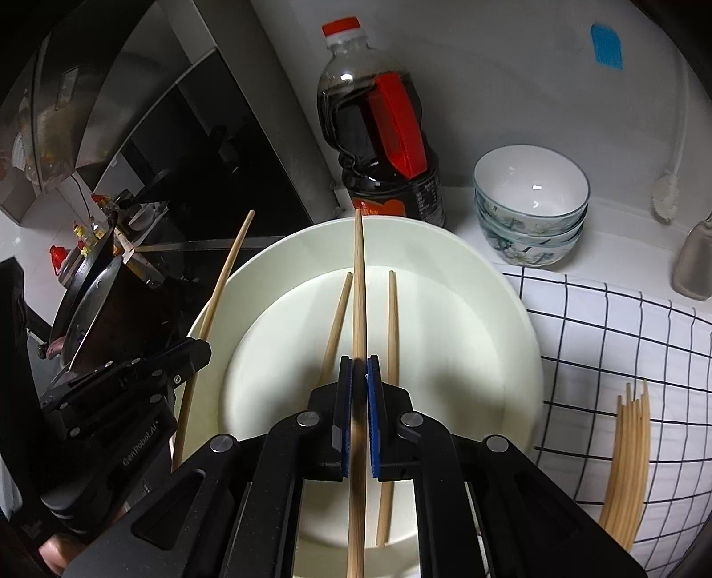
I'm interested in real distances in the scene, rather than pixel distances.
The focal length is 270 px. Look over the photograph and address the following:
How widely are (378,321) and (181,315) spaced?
1.020ft

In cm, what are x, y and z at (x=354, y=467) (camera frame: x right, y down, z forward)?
(-0.1, 6.8, 9.9)

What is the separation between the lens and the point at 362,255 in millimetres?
172

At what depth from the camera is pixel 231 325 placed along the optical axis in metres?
0.268

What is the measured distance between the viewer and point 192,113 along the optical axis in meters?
0.233

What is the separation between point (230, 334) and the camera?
0.882 ft

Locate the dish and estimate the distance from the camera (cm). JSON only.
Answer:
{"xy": [512, 311], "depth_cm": 15.5}

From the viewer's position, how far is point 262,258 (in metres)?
0.263

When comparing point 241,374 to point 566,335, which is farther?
point 241,374

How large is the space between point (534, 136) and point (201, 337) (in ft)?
1.195

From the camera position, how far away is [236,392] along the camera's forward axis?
24.4cm

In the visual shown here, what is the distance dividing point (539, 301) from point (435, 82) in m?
0.244

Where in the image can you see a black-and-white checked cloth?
(601, 338)

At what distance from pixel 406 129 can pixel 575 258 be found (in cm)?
23.2

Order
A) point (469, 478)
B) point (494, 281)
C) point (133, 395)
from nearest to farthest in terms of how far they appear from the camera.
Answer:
point (469, 478), point (133, 395), point (494, 281)

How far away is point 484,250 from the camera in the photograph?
0.899 ft

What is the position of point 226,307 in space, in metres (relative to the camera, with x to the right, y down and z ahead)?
(-0.135, 0.004, 0.259)

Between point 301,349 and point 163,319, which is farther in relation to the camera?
point 163,319

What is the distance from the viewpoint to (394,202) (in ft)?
0.785
